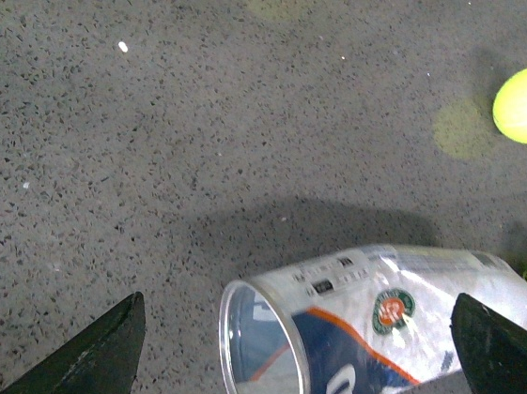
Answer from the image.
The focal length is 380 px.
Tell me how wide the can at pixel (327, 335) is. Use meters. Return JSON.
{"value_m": 0.080}
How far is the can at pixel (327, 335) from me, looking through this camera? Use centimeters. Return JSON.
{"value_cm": 16.7}
